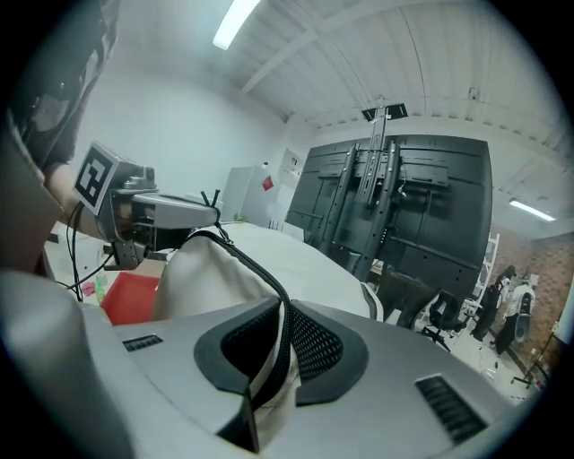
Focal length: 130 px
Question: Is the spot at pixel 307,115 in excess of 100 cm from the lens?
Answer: Yes.

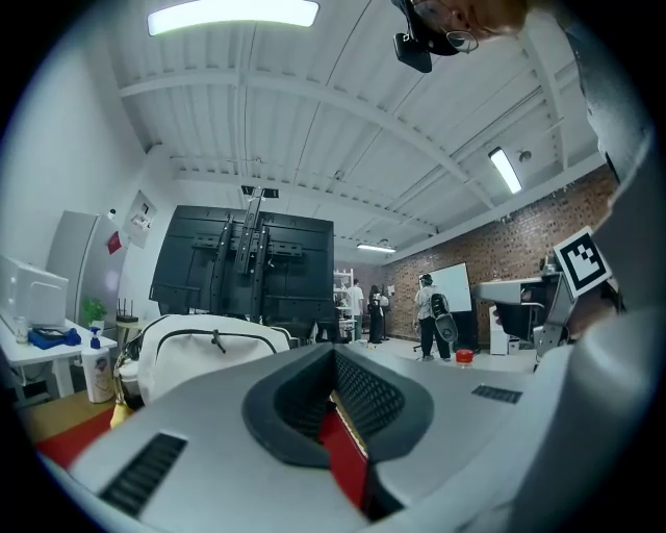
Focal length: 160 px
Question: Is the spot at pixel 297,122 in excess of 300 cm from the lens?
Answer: No.

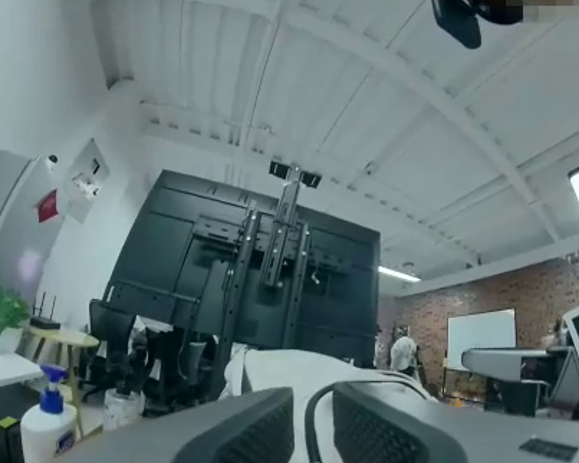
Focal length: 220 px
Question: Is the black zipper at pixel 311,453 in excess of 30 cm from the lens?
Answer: No.

